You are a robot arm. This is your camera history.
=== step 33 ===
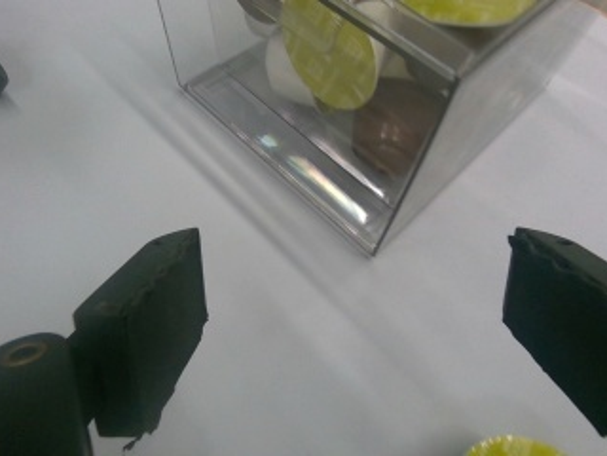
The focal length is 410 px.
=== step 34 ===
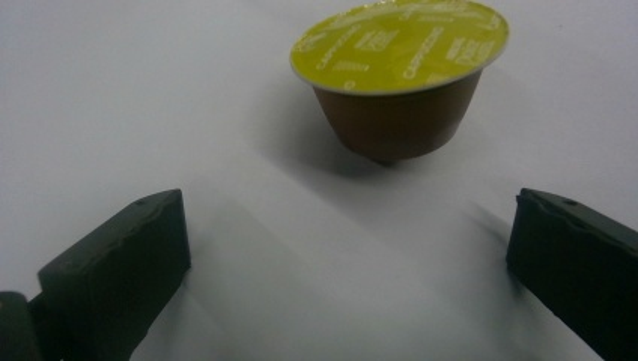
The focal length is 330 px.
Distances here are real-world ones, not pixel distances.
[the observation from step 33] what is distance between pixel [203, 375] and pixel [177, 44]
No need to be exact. 17 centimetres
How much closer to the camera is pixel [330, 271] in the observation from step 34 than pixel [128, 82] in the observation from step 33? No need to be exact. 15 centimetres
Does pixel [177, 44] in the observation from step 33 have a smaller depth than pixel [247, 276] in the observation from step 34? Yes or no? no
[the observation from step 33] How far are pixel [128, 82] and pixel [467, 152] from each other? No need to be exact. 20 centimetres
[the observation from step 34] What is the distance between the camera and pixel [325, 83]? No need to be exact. 7 centimetres
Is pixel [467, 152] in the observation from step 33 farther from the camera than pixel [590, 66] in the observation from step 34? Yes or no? yes
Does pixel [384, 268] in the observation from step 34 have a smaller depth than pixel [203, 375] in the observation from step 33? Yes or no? yes
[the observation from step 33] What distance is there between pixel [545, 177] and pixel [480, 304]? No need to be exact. 10 centimetres
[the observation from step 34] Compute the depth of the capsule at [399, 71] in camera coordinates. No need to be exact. 7 centimetres
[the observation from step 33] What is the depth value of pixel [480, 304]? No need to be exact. 19 centimetres
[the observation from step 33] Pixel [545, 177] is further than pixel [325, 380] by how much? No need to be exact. 6 centimetres
